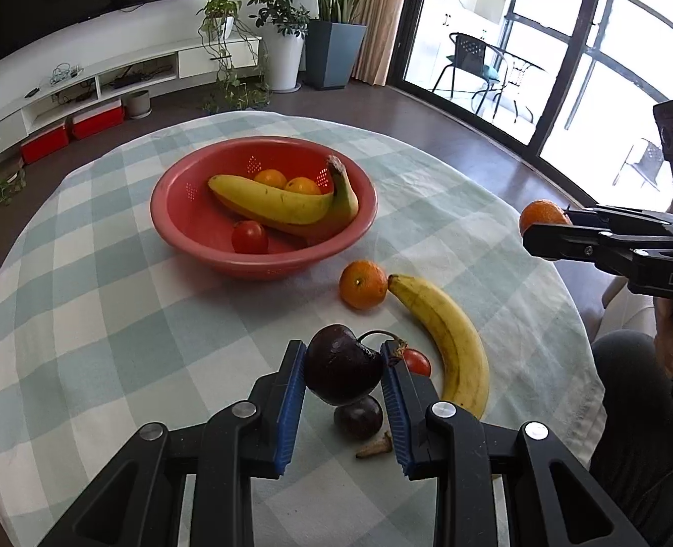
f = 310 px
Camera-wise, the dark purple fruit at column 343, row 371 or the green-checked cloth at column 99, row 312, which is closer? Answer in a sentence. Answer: It looks like the dark purple fruit is nearer.
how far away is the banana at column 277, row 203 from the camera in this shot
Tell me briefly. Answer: Maybe 10.6 inches.
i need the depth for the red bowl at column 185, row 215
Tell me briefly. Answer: Somewhere near 10.2 inches.
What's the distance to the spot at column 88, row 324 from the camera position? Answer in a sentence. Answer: That's 7.7 inches.
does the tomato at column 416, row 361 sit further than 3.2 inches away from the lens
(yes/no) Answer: Yes
